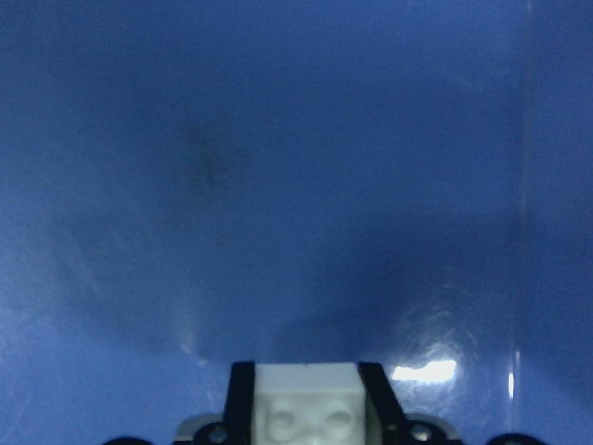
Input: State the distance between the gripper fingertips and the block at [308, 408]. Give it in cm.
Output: Measured at the fingertips, my distance to the block at [308, 408] is 1.9 cm.
